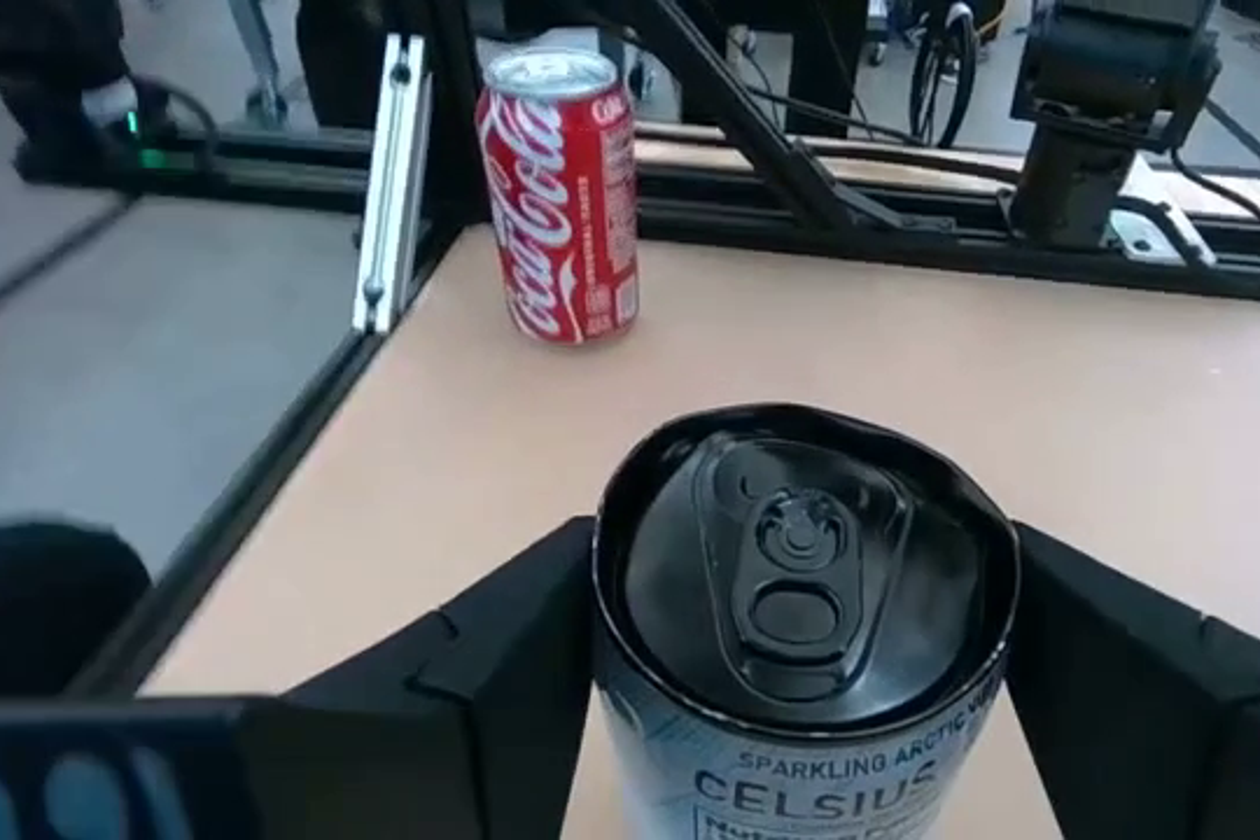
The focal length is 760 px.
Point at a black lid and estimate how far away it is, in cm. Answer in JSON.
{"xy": [806, 563], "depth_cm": 9.2}
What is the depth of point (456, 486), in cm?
30.9
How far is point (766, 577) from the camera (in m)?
0.091
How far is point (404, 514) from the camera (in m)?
0.298
